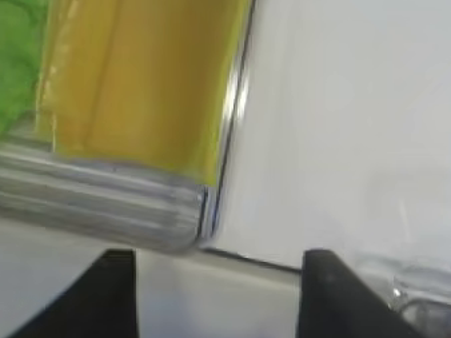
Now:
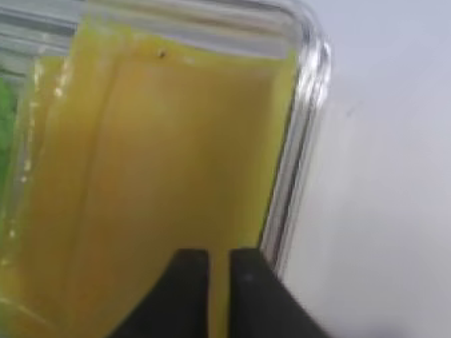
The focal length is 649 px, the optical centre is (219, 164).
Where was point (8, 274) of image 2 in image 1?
[52, 89]
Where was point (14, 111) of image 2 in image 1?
out of view
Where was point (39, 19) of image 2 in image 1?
out of view
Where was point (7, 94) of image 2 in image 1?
out of view
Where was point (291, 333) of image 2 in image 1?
on the gripper
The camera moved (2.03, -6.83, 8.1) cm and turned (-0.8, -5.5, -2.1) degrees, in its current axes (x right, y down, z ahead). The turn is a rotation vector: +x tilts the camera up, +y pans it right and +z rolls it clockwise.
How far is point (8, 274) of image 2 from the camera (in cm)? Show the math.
In image 1: (52, 89)
Lens distortion: small
Corrected for the turn = (52, 89) rotated by (0.8, 5.5, 2.1) degrees = (120, 77)
Shift in y = 77 - 274 = -197 px
Pixels from centre = 77 - 164 = -87 px
Depth = (focal length * move down - pixels from centre * move ahead) / shift = (649 * (-6.83) - (-87) * 8.1) / (-197) = (-4432.67 - (-704.7)) / (-197) = -3727.97 / (-197) = 18.9 cm
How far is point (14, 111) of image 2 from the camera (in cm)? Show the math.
In image 1: out of view, so can't triangulate
Estimated depth ~ 20.2 cm
